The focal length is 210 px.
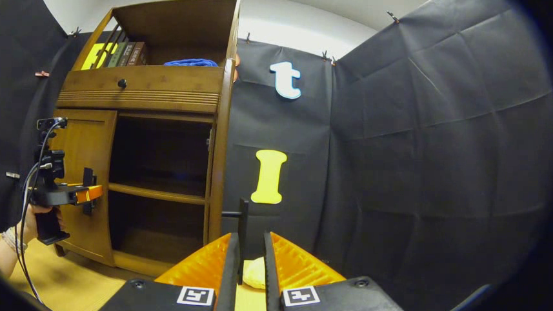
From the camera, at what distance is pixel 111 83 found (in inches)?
16.16

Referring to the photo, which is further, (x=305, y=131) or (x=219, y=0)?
(x=305, y=131)

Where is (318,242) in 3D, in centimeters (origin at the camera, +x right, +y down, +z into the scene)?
(26.9, 60.7, 115.6)

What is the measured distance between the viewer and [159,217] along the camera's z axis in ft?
2.47

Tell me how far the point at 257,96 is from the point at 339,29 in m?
1.41

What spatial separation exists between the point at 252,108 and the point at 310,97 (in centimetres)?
37.8

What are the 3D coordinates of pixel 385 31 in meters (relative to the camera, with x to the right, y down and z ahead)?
(0.615, -0.715, 0.809)

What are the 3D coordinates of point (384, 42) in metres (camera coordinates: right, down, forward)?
(0.591, -0.639, 0.829)

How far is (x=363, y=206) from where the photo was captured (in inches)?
35.50

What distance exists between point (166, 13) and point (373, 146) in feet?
3.79

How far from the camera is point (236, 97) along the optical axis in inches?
41.99

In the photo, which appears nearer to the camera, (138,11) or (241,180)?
(138,11)

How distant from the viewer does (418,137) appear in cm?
67.2

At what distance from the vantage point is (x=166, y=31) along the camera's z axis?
705 mm

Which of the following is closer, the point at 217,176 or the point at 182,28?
the point at 217,176

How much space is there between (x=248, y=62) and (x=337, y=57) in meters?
0.74

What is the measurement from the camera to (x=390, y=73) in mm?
817

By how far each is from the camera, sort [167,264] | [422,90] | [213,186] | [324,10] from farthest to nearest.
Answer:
[324,10], [422,90], [167,264], [213,186]

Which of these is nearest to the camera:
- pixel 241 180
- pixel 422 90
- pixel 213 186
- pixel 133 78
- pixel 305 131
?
pixel 213 186

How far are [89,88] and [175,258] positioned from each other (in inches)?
27.05

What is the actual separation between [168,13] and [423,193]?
129.9 centimetres

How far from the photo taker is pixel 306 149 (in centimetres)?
117.9

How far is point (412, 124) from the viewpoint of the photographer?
0.71 m
